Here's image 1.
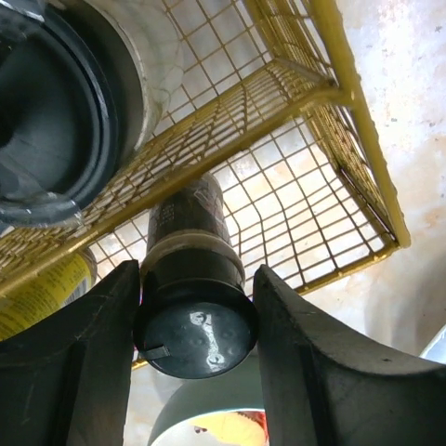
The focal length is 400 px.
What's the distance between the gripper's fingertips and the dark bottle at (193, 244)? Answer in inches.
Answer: 0.6 in
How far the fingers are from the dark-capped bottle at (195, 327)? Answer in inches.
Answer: 1.2 in
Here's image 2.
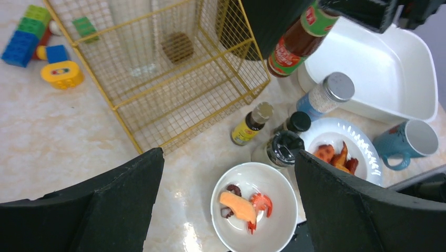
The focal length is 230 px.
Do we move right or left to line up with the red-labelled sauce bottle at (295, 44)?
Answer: right
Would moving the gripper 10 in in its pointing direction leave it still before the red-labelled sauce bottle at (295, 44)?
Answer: no
